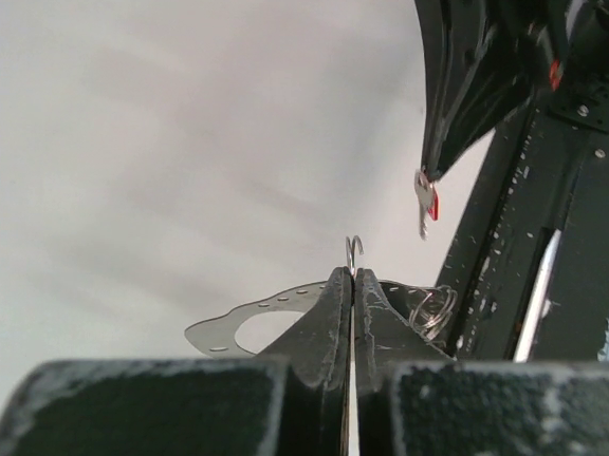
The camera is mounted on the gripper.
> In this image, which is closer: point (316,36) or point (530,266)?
point (530,266)
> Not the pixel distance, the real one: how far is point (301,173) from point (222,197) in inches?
3.2
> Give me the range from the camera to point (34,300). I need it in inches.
16.6
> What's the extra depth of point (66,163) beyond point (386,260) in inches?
2.6
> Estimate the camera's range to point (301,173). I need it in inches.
18.1
